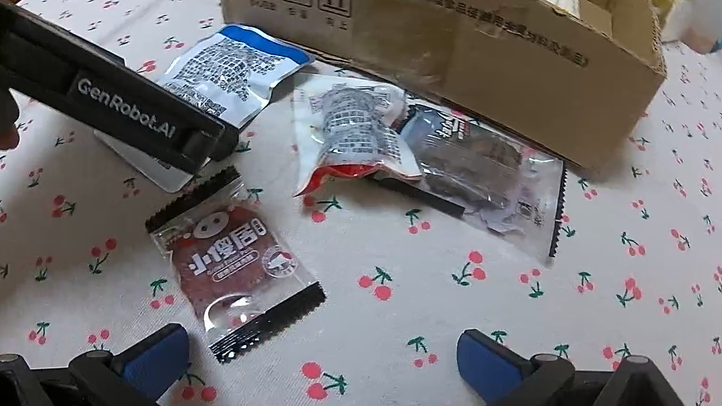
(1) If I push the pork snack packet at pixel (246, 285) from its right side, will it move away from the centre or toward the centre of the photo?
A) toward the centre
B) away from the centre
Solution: B
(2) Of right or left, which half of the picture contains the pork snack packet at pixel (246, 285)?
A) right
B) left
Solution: B
